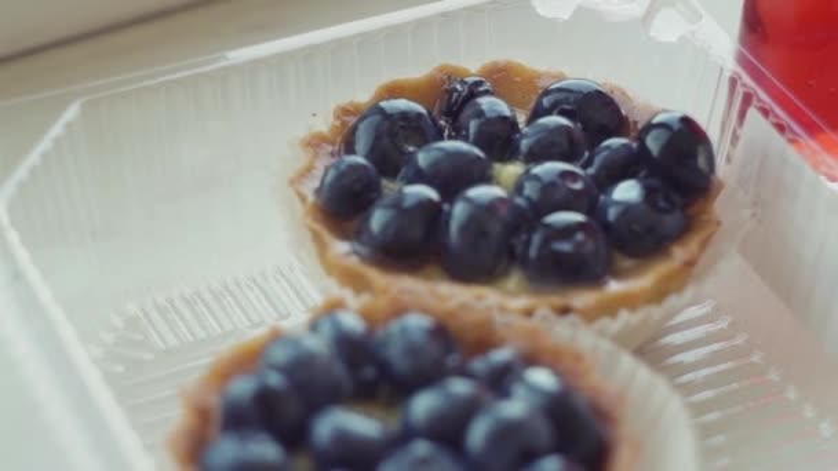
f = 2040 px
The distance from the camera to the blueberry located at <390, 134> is 0.38 meters.
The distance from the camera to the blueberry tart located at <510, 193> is 0.37 meters.
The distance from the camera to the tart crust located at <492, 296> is 0.35 meters.
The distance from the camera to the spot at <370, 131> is 0.38 meters.
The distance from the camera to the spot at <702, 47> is 0.43 meters.
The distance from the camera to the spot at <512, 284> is 0.36 meters.
